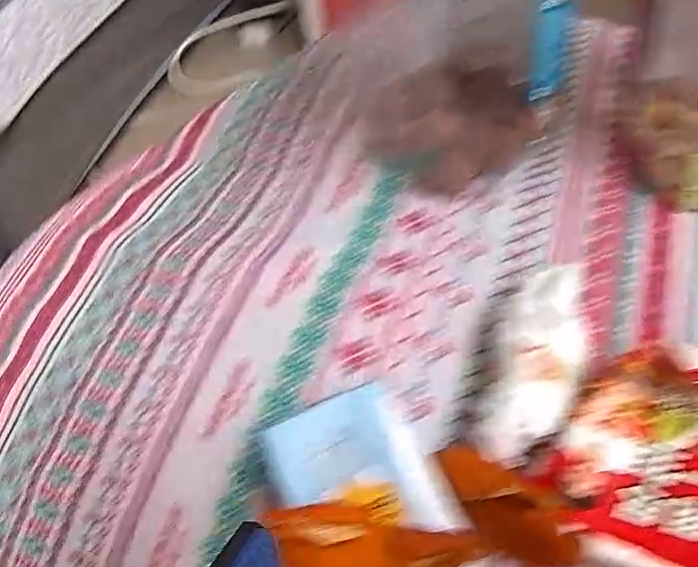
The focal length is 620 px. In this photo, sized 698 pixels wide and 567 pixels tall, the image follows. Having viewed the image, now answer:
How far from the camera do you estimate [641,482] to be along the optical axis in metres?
0.188

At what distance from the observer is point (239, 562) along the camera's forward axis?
0.315 feet

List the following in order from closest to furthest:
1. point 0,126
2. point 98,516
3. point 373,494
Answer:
point 373,494 < point 98,516 < point 0,126

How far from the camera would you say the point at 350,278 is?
0.997ft

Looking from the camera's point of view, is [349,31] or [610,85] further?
[610,85]

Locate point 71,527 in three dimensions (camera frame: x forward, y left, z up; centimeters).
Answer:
(24.5, 13.3, -10.3)

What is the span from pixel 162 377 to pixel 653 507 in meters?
0.223

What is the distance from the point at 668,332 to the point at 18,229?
0.700m

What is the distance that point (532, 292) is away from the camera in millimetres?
253

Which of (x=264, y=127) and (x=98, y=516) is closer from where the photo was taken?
(x=98, y=516)

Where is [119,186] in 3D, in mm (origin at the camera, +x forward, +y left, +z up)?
(400, 160, 69)

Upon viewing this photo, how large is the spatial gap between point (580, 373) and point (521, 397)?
1.15 inches

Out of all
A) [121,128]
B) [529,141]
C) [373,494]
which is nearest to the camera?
[373,494]

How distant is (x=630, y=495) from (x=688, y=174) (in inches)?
7.05

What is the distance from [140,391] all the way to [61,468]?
5.5 cm

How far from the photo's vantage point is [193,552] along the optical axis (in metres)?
0.231

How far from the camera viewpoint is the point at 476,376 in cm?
25.9

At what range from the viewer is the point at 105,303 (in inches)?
12.76

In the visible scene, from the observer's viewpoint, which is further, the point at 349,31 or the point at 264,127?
the point at 264,127

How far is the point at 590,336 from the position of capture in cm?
26.1

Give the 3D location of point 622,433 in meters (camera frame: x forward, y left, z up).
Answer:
(0.199, -0.097, -0.053)

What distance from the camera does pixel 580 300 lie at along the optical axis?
0.900 feet

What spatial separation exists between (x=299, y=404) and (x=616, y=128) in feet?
0.806
